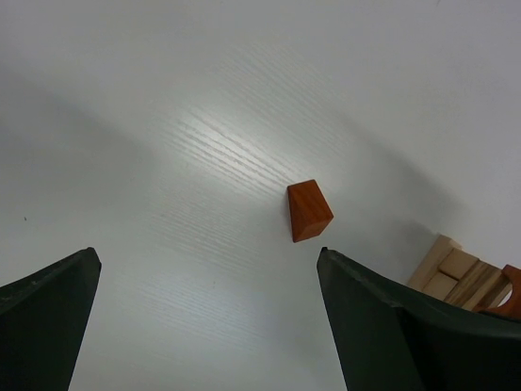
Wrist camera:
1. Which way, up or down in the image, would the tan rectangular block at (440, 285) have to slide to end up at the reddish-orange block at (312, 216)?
up
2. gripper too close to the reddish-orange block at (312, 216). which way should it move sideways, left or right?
left
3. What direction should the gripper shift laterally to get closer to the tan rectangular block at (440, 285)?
right
